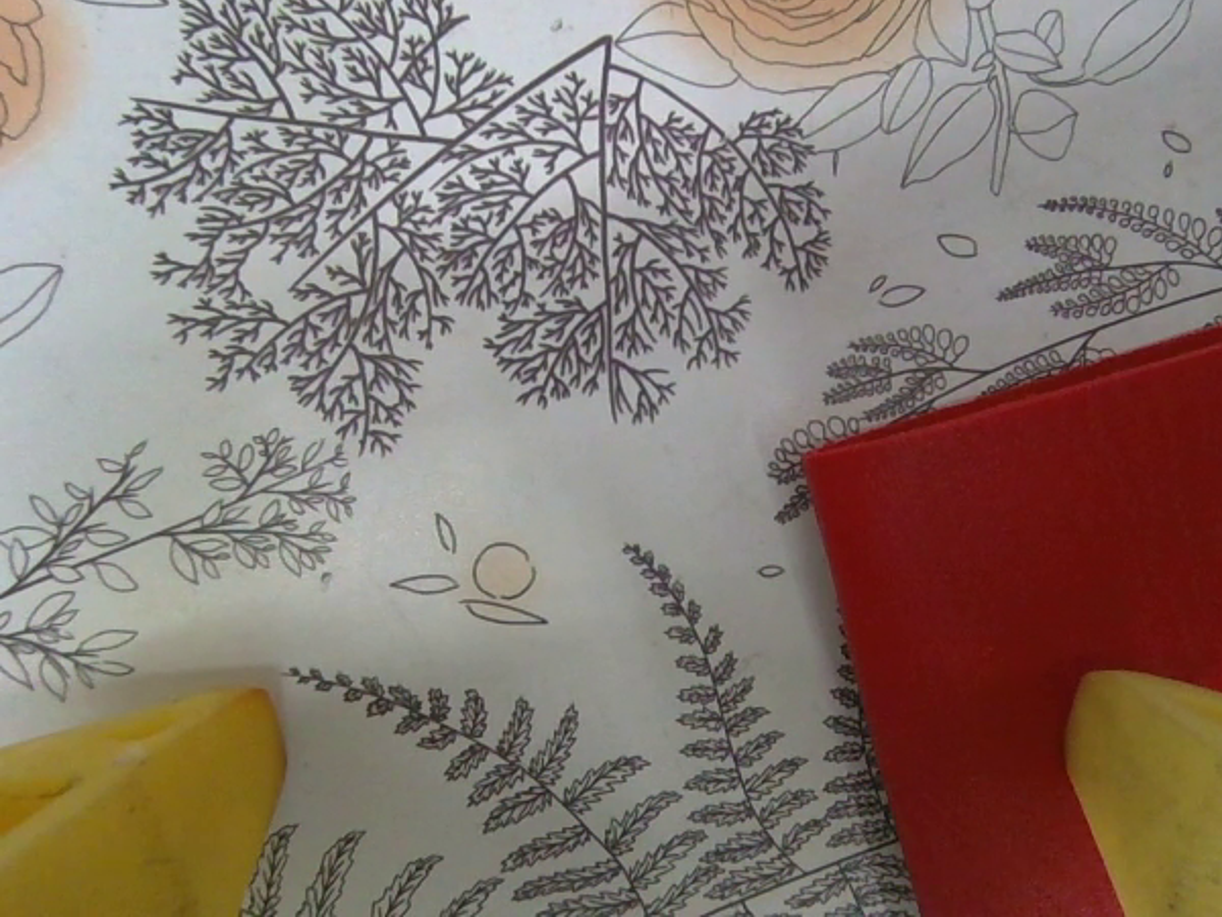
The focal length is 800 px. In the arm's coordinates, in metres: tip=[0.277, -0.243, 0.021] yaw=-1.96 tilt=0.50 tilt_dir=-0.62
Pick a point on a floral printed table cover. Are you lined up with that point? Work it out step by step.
Floral printed table cover: at (451, 280)
Where the gripper would land: (667, 703)
Offset right in the picture ≈ -0.026 m
Offset up in the picture ≈ 0.054 m
Picture right, in the arm's axes = (cos(yaw), sin(yaw)) = (cos(-1.96), sin(-1.96)) = (-0.379, -0.925)
Picture up, in the arm's axes = (-sin(yaw), cos(yaw)) = (0.925, -0.379)
Move = offset right × picture right + offset up × picture up = -0.026 × (-0.379, -0.925) + 0.054 × (0.925, -0.379) = (0.060, 0.004) m
Target = tip + move = (0.277, -0.243) + (0.060, 0.004) = (0.337, -0.239) m
Length of the move = √(0.060² + 0.004²) = 0.060 m
Lined up (within 0.02 m)? 0.060 ≥ 0.02, so no
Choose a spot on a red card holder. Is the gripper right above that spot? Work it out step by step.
Red card holder: at (1047, 530)
Where the gripper would land: (667, 703)
Offset right in the picture ≈ 0.045 m
Offset up in the picture ≈ 0.023 m
Picture right, in the arm's axes = (cos(yaw), sin(yaw)) = (cos(-1.96), sin(-1.96)) = (-0.379, -0.925)
Picture up, in the arm's axes = (-sin(yaw), cos(yaw)) = (0.925, -0.379)
Move = offset right × picture right + offset up × picture up = 0.045 × (-0.379, -0.925) + 0.023 × (0.925, -0.379) = (0.004, -0.050) m
Target = tip + move = (0.277, -0.243) + (0.004, -0.050) = (0.281, -0.293) m
Length of the move = √(0.004² + (-0.050)²) = 0.050 m
Lined up (within 0.02 m)? 0.050 ≥ 0.02, so no
